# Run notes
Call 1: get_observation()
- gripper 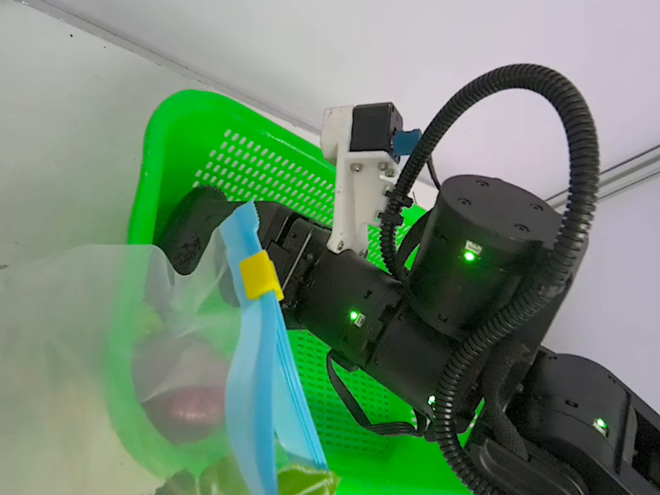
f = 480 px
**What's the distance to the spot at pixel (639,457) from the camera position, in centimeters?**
About 24.9 centimeters.

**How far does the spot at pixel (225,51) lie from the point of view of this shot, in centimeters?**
About 50.3 centimeters.

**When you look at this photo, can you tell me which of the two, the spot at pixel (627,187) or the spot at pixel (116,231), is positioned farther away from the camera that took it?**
The spot at pixel (627,187).

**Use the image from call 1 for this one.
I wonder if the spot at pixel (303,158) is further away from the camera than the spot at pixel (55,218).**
Yep.

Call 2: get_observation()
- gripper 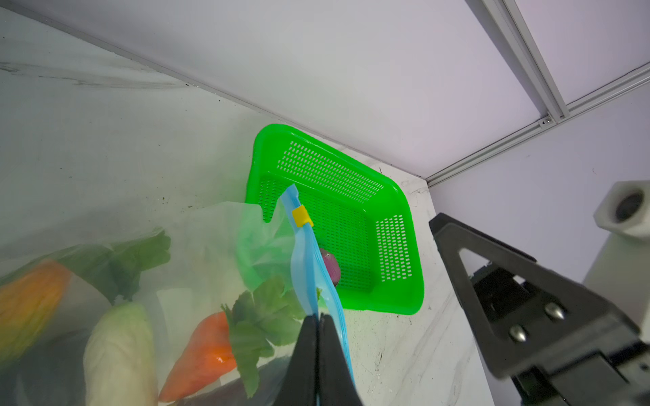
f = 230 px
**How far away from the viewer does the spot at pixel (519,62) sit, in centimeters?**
About 45.1 centimeters.

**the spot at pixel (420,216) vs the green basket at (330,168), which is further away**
The spot at pixel (420,216).

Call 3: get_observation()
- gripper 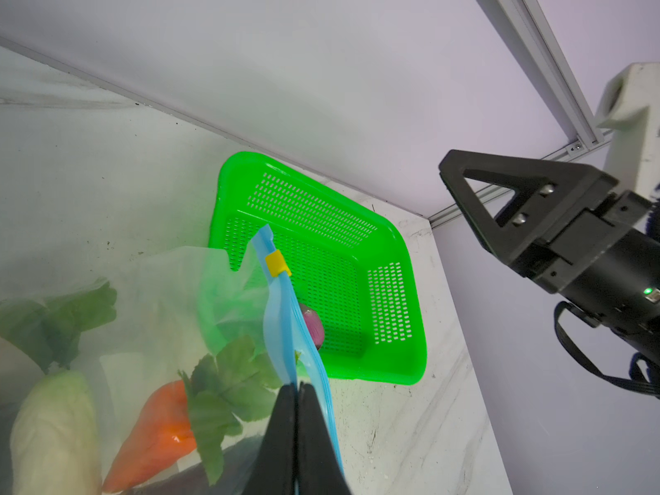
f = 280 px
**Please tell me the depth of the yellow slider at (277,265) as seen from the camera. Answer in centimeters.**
About 11.2 centimeters.

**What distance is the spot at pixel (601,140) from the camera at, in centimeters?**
About 68.3 centimeters.

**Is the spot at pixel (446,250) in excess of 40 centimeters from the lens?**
Yep.

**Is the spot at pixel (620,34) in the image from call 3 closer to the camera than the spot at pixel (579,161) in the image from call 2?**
Yep.

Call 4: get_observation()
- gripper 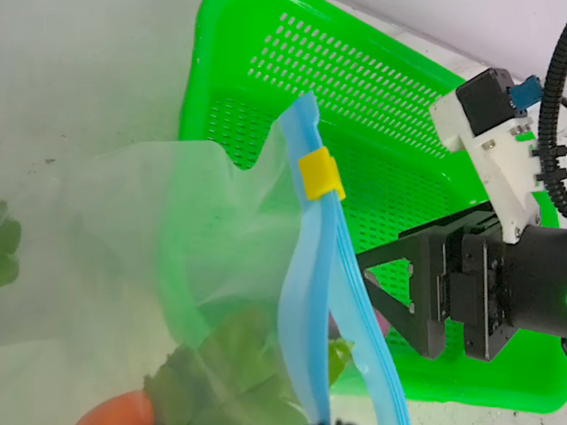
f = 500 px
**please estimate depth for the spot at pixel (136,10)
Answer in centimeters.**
About 41.1 centimeters.

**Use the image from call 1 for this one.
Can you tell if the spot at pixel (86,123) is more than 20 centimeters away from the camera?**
Yep.

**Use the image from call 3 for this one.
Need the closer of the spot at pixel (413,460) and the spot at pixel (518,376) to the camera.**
The spot at pixel (413,460).

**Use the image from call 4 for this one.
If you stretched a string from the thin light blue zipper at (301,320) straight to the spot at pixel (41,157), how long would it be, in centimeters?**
About 29.5 centimeters.

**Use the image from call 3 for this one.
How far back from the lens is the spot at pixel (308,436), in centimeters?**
About 7.2 centimeters.

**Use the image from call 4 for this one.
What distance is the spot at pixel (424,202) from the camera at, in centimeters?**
About 52.2 centimeters.

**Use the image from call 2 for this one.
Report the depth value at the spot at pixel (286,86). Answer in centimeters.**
About 47.8 centimeters.

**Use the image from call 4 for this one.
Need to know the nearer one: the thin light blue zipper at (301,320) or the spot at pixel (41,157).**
The thin light blue zipper at (301,320).

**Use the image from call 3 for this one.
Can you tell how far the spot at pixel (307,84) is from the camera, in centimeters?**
About 44.7 centimeters.

